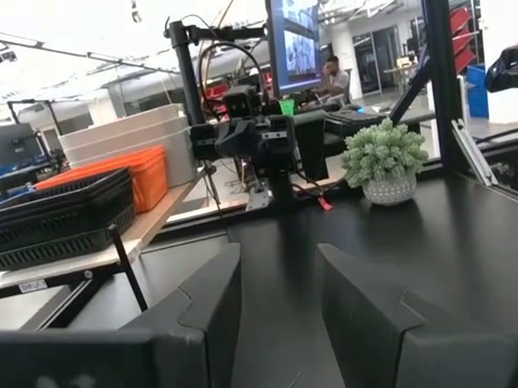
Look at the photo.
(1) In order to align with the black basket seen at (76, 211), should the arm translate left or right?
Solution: Confirmed: left.
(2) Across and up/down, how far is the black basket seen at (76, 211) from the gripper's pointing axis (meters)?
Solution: To center the black basket seen at (76, 211) on the tool axis, the gripper moves 0.176 m to the left and 0.072 m down.
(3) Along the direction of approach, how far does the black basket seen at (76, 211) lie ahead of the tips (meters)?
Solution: Approx. 0.212 m.
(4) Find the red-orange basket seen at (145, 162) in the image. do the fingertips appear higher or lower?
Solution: The fingertips are lower in the image.
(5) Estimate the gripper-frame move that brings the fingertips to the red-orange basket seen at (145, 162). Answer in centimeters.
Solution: The gripper should go 14.8 cm to the left, 5.9 cm down and 35.5 cm forward.
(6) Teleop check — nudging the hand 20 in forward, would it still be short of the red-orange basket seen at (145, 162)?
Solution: no
